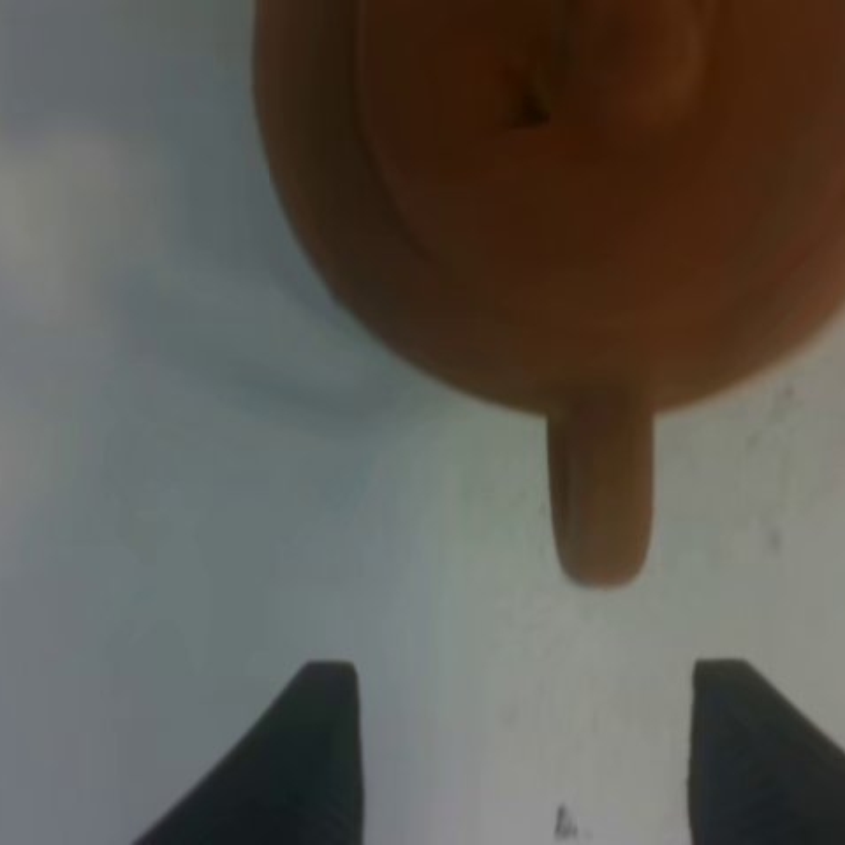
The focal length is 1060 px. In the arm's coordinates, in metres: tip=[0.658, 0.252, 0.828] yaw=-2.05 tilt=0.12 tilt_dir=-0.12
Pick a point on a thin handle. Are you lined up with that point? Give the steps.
Thin handle: pixel (602, 439)
Going straight down, the gripper lands at: (538, 470)
Offset right in the image ≈ 0.009 m
Offset up in the image ≈ 0.023 m
Image right, in the arm's axes = (cos(yaw), sin(yaw)) = (cos(-2.05), sin(-2.05)) = (-0.461, -0.887)
Image up, in the arm's axes = (-sin(yaw), cos(yaw)) = (0.887, -0.461)
Move = offset right × image right + offset up × image up = 0.009 × (-0.461, -0.887) + 0.023 × (0.887, -0.461) = (0.016, -0.019) m
Goal = tip + move = (0.658, 0.252) + (0.016, -0.019) = (0.674, 0.233) m
Length of the move = √(0.016² + (-0.019)²) = 0.025 m
Lined up (within 0.02 m)? 0.025 ≥ 0.02, so no
